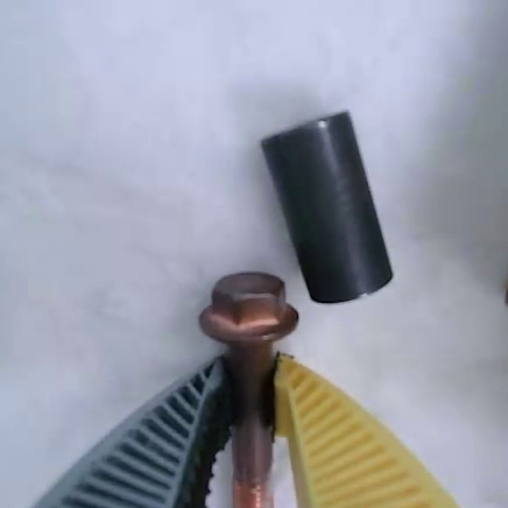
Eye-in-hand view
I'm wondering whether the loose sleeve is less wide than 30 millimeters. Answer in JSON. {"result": true}
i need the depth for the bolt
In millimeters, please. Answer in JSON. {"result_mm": 113}
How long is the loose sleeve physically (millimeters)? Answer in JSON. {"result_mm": 39}
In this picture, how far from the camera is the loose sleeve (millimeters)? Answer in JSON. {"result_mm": 113}
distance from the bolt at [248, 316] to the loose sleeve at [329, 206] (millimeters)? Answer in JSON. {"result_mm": 29}
